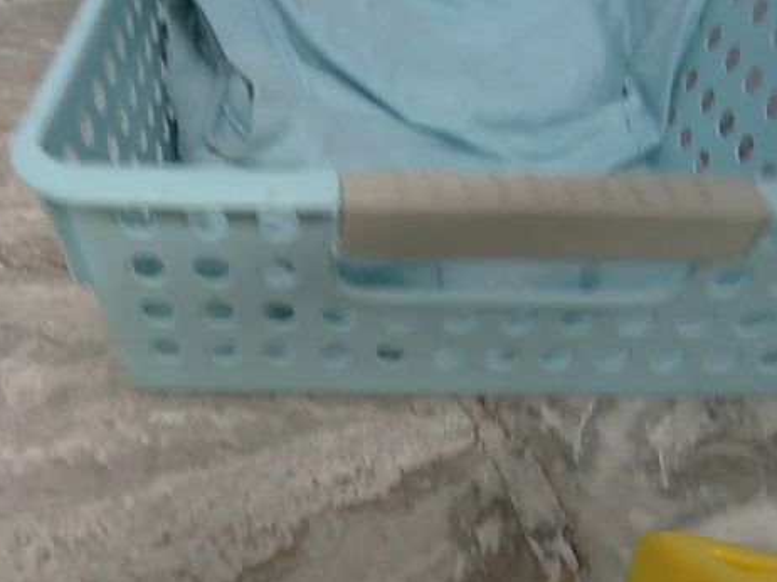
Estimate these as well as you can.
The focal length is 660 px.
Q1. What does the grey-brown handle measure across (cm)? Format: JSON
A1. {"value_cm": 1.6}

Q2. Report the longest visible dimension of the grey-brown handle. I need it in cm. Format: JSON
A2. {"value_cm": 7.8}

